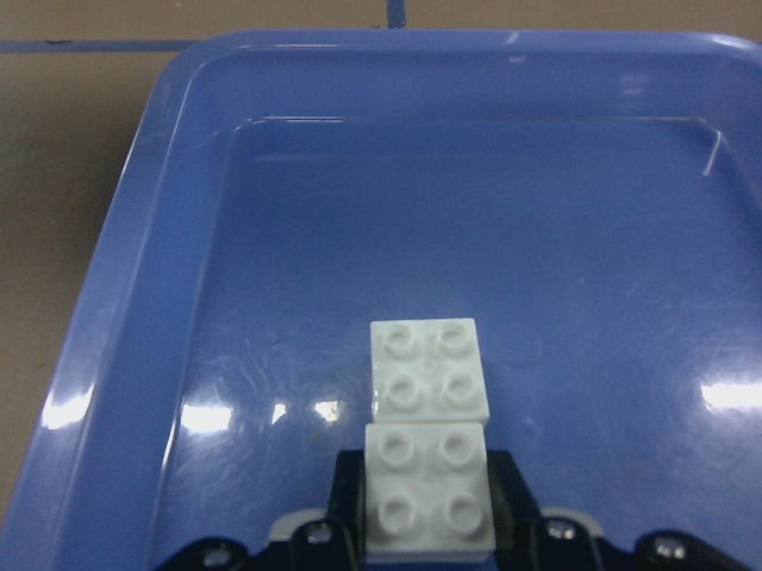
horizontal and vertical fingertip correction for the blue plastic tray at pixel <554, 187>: 59 millimeters right, then 90 millimeters up
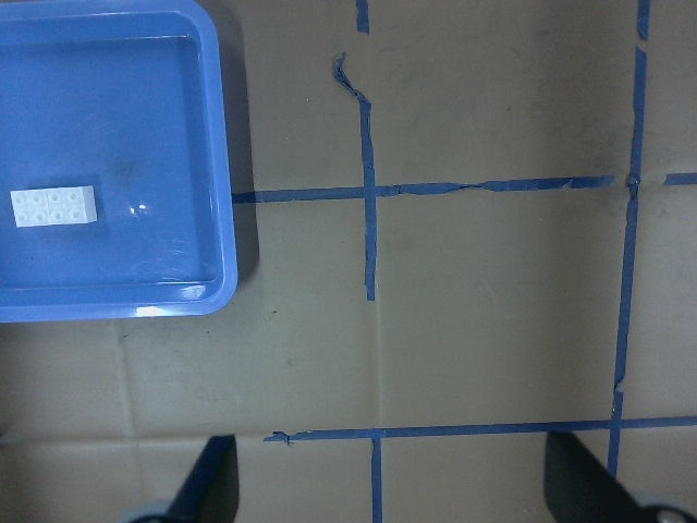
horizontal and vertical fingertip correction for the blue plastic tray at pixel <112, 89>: 221 millimeters left, then 176 millimeters up
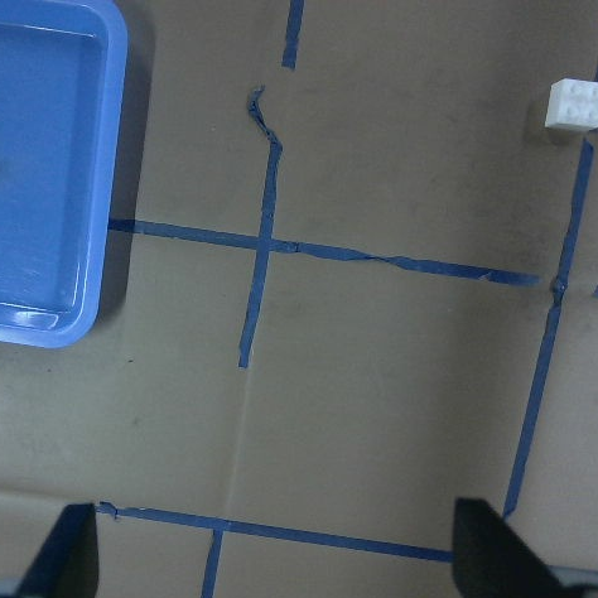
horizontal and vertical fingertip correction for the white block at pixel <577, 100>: 243 millimeters right, then 175 millimeters up
